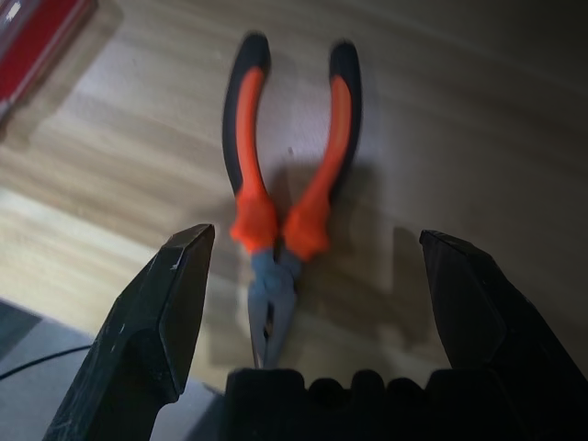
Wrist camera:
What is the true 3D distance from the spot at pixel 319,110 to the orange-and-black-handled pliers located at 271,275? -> Roughly 7.7 centimeters.
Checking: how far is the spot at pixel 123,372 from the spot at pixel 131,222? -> Roughly 11.6 centimeters.
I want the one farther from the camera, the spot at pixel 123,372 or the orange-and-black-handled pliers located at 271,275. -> The orange-and-black-handled pliers located at 271,275.
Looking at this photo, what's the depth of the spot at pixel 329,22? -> Roughly 16.2 centimeters.
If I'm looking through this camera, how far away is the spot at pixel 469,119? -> Roughly 15.9 centimeters.
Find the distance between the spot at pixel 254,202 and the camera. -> Roughly 15.6 centimeters.
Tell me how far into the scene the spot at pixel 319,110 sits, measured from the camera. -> Roughly 16.5 centimeters.
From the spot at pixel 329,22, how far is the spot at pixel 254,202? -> Roughly 8.8 centimeters.
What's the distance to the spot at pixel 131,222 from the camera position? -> Roughly 17.5 centimeters.
